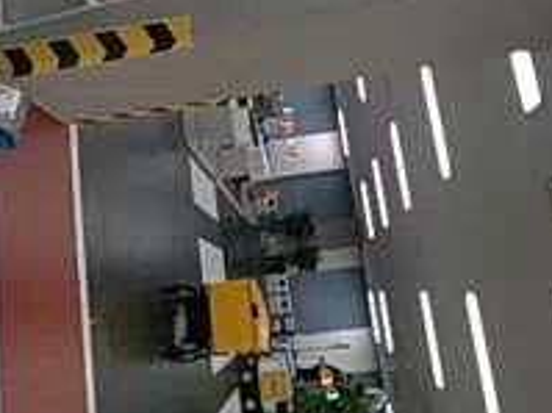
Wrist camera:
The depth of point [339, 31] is 7.6 ft.
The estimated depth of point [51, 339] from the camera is 8.2 ft.
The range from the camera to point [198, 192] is 22.9 ft.
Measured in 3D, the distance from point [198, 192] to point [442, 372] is 12.6 ft.
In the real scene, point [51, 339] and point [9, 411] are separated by 1.5 ft, point to point.
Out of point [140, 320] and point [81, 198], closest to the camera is point [81, 198].
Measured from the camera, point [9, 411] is 6.8 ft away.
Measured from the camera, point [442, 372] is 26.4 ft away.
